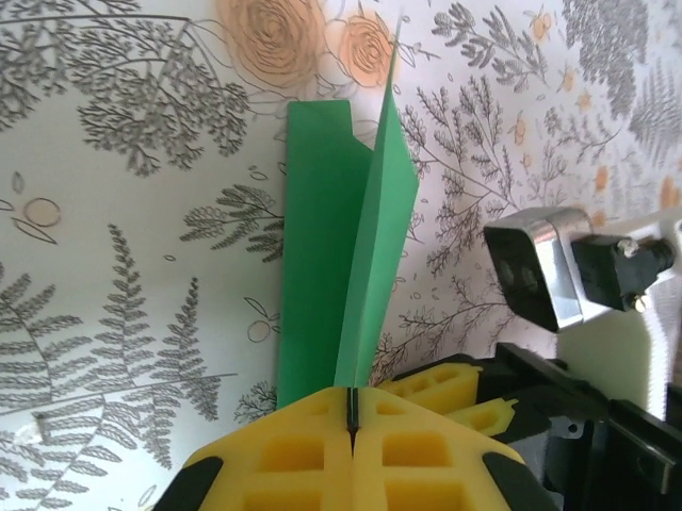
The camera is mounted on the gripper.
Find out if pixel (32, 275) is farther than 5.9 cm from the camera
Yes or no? yes
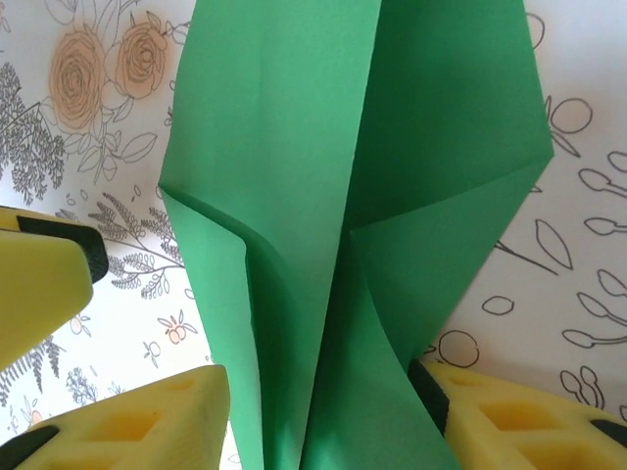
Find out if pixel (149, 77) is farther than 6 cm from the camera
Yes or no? yes
